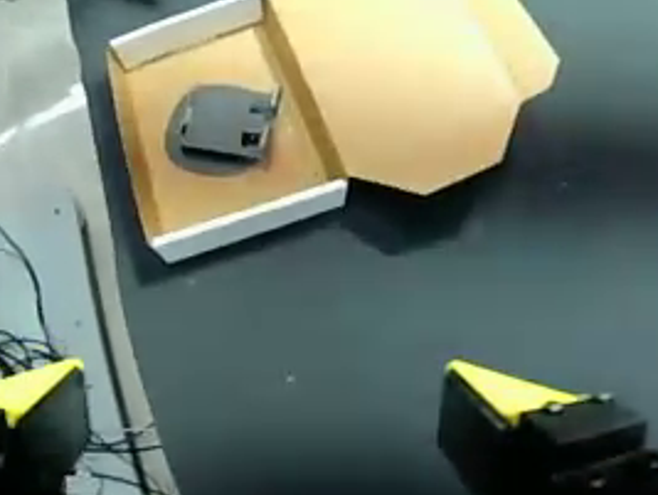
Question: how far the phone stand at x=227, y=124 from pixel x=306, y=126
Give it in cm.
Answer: 6.4 centimetres

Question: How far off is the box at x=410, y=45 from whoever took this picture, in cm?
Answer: 37.2 centimetres

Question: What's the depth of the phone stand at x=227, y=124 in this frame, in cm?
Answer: 39.1 centimetres

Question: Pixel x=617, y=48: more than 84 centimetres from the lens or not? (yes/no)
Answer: No

